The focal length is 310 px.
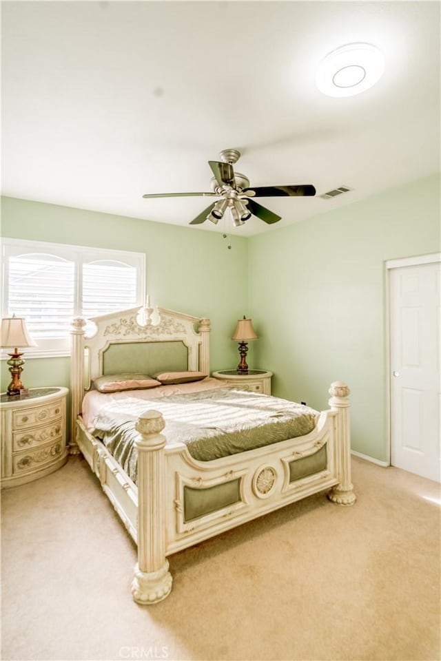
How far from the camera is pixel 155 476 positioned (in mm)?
1620

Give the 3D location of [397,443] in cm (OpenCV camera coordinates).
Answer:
(182, 116, 318)

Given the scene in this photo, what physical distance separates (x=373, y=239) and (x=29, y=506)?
13.1ft

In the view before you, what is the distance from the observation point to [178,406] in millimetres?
2740

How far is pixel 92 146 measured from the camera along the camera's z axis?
2342mm

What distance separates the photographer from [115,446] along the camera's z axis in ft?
7.23

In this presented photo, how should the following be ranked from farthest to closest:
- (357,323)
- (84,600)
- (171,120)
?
(357,323), (171,120), (84,600)

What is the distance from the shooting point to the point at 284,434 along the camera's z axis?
2.20m

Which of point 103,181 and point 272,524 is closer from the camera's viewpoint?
point 272,524

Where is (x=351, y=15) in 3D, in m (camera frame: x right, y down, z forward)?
(0.57, -1.38, 1.35)

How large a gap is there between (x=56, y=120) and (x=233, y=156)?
125 cm

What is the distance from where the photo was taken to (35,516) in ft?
7.58

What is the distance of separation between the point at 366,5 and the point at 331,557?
2.84 metres

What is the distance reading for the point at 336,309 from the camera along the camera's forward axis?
12.1ft

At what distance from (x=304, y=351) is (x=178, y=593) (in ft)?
9.86

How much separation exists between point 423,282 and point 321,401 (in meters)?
1.76

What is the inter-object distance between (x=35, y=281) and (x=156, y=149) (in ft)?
6.63

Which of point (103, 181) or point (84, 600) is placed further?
point (103, 181)

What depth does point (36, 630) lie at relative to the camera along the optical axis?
1.45 m

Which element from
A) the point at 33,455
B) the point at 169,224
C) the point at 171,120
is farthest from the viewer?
the point at 169,224

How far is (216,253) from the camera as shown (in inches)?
183

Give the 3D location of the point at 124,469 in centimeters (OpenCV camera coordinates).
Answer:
(-63, 92, 203)

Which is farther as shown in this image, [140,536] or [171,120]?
[171,120]
